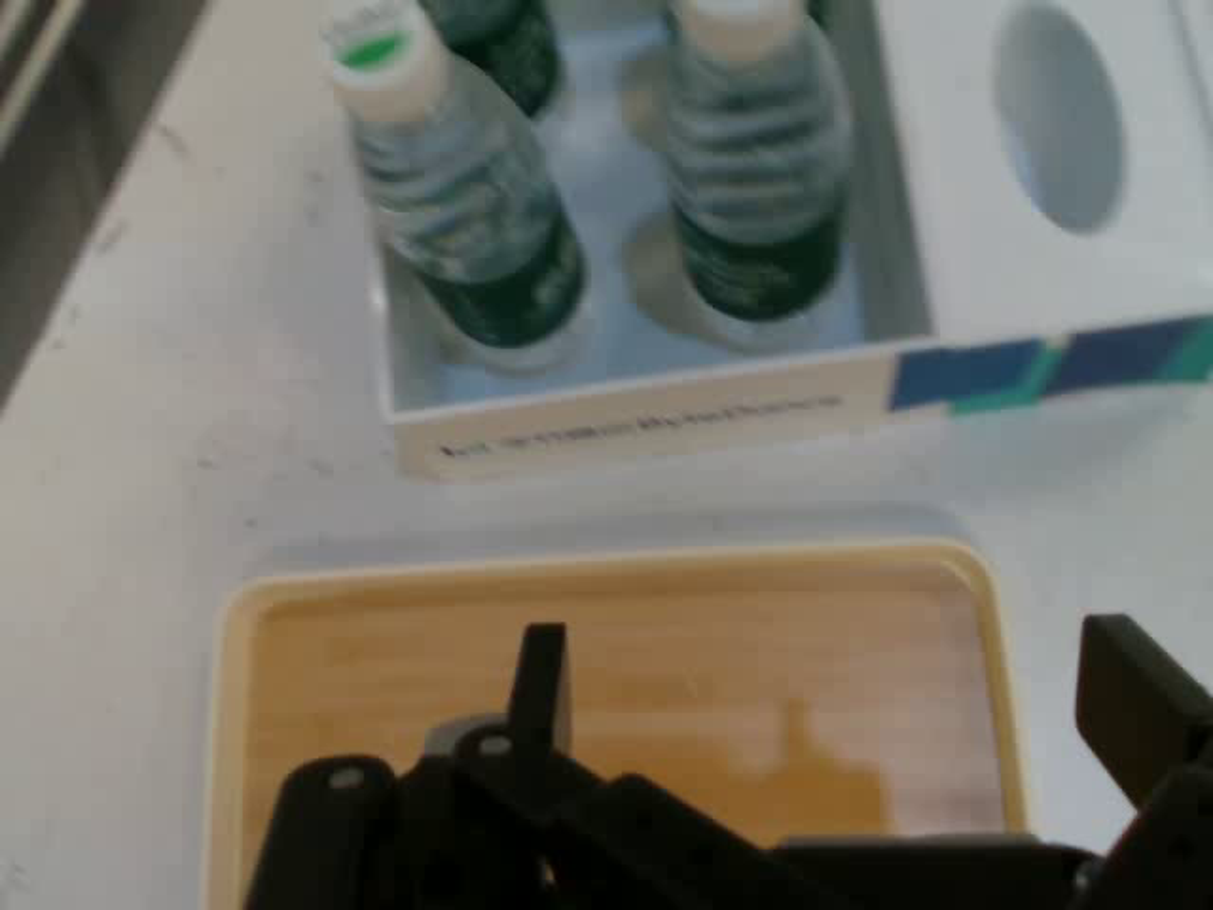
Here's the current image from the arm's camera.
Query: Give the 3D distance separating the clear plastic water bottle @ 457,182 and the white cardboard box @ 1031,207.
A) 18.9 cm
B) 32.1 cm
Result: A)
